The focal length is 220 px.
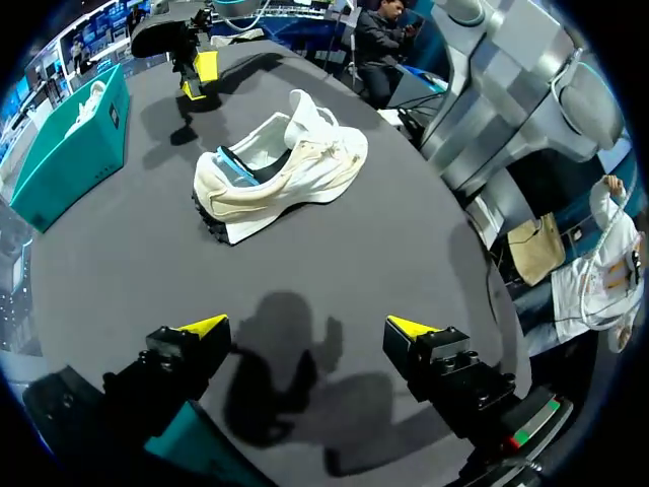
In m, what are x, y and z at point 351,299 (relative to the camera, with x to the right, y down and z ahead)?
(0.044, 0.076, 0.278)

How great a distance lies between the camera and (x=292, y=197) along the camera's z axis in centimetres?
26.9

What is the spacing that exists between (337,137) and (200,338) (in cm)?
25.5

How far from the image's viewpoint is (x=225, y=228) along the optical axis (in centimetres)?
24.9

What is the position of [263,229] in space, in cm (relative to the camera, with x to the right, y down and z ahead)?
(-7.5, -1.8, 28.8)

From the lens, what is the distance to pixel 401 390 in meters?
0.240

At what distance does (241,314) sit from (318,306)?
97 millimetres

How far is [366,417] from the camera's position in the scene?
217 mm

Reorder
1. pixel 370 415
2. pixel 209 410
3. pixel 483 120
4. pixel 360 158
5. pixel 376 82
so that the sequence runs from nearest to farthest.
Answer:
pixel 209 410, pixel 370 415, pixel 360 158, pixel 483 120, pixel 376 82

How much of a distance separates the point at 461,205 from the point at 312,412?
0.927 metres

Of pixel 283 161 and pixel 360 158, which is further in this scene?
pixel 360 158

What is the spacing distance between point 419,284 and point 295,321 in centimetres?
19.8

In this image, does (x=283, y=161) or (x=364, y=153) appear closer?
(x=283, y=161)

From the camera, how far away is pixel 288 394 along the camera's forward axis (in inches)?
8.43

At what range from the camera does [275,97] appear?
1.360ft

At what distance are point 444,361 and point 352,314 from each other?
0.715ft

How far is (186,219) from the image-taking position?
267 millimetres

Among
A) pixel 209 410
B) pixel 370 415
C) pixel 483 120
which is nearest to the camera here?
pixel 209 410

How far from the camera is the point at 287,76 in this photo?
47.4 centimetres

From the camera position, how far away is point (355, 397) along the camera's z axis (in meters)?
0.227

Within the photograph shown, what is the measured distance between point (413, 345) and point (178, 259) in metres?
0.284

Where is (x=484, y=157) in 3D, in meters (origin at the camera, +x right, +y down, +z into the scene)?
(0.564, -0.290, 0.523)

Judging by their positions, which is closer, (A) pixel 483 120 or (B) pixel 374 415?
(B) pixel 374 415
